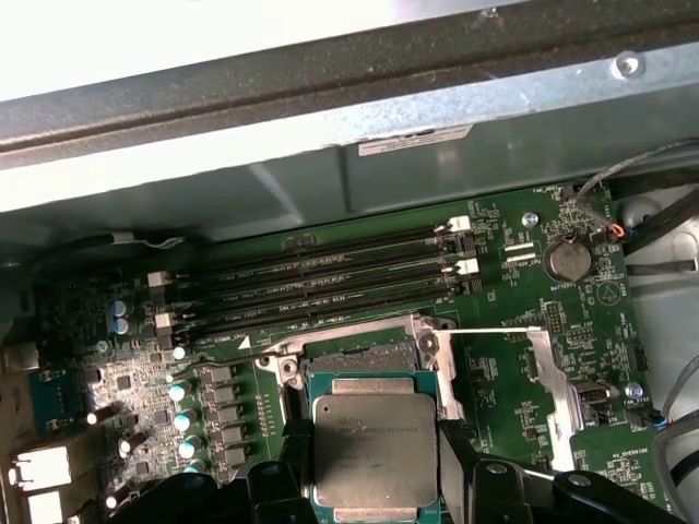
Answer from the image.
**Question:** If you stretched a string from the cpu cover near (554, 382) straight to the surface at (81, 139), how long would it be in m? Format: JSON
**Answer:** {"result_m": 0.167}

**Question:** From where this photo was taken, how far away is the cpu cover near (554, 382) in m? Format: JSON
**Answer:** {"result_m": 0.164}

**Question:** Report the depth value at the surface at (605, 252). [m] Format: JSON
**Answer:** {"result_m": 0.220}

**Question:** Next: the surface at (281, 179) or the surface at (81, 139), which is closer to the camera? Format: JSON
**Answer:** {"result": "surface at (81, 139)"}

